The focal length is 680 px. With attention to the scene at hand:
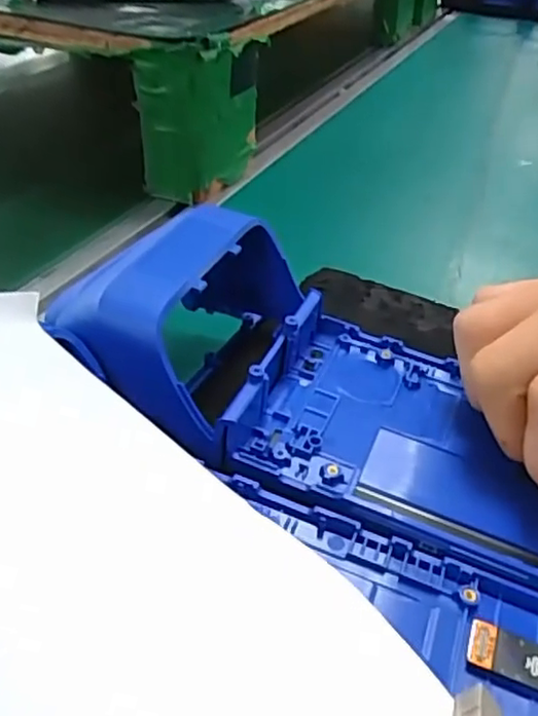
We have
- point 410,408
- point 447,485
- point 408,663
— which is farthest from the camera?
point 410,408

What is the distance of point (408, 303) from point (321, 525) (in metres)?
0.132

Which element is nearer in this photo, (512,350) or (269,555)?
(269,555)

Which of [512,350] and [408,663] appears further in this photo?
[512,350]

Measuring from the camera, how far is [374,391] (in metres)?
0.245

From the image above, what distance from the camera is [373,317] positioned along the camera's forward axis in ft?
0.962

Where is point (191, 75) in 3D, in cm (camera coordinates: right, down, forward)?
(-4.6, -16.8, 38.9)

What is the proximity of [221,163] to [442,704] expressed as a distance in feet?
1.262

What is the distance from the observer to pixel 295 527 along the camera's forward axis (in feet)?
0.661

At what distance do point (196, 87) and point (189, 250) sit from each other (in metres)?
0.213

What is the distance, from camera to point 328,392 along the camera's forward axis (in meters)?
0.243

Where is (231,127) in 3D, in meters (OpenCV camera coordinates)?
(-0.025, -0.154, 0.441)

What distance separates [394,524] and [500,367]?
0.186 feet

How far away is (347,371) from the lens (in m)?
0.253

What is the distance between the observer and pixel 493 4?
3.454 feet

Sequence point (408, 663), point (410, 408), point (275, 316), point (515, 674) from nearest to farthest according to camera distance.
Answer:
point (408, 663) → point (515, 674) → point (410, 408) → point (275, 316)

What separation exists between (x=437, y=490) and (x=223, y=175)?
309mm

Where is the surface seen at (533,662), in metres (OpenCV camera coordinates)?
(0.065, 0.074, 0.172)

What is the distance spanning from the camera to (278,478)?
21.0cm

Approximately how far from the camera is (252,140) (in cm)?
48.2

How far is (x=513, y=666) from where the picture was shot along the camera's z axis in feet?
0.564

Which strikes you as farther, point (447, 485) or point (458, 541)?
point (447, 485)
